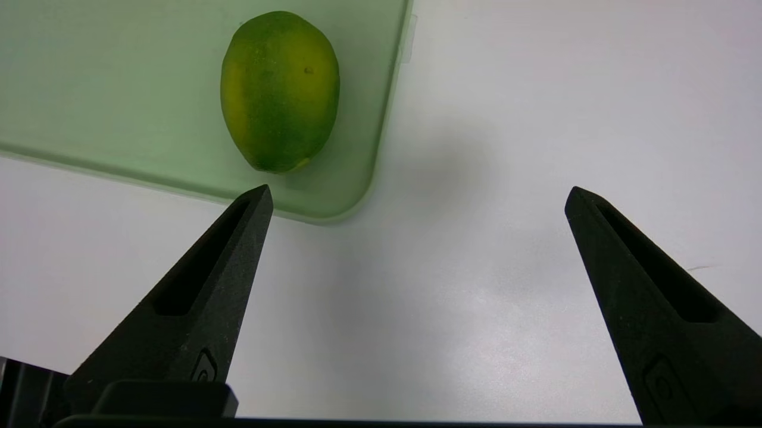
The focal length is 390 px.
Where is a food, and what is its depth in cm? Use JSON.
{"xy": [280, 89], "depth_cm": 18.4}
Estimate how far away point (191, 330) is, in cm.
6.9
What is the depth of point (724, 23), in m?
0.225
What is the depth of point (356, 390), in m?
0.249
